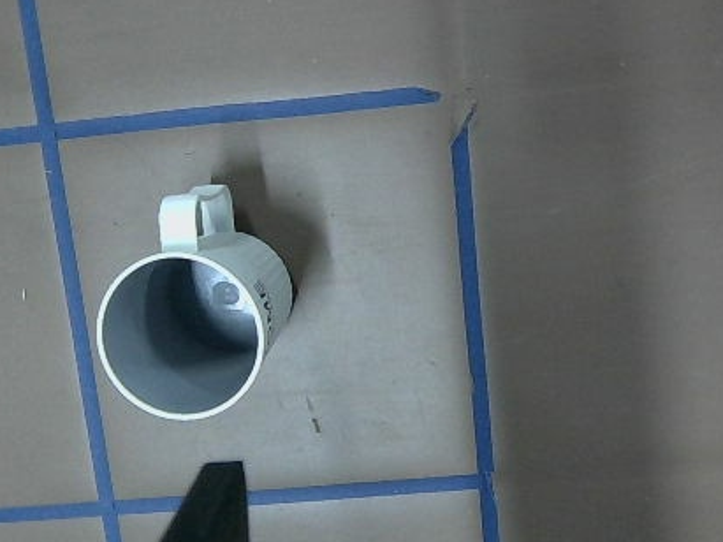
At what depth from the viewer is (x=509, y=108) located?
1.507 ft

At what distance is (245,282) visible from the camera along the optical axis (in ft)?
1.337

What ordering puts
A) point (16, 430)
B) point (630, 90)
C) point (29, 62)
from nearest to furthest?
point (630, 90) → point (29, 62) → point (16, 430)

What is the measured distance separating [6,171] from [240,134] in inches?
5.59

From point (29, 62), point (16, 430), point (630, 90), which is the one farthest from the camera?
point (16, 430)

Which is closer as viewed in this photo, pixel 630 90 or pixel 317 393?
pixel 630 90

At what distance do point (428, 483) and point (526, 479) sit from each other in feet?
0.200

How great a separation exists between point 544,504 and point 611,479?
0.044 meters

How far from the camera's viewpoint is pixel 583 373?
49.1 cm

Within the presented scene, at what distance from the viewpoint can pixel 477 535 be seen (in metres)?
0.522

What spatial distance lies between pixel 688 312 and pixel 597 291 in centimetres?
5.6

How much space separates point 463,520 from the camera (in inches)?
20.50

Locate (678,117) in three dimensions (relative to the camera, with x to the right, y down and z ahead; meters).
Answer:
(0.179, -0.087, 0.451)

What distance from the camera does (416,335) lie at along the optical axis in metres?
0.497

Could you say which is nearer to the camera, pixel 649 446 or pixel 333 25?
pixel 333 25

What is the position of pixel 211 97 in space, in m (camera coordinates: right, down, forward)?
(-0.086, -0.100, 0.476)

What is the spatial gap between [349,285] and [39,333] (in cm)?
19.3

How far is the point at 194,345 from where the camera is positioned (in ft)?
1.641

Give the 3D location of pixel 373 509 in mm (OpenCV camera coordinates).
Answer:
(8, 149, 526)

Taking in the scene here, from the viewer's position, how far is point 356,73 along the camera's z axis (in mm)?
464

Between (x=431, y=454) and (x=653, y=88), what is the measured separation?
25.5 cm

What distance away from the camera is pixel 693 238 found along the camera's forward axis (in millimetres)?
465

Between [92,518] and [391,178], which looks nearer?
[391,178]
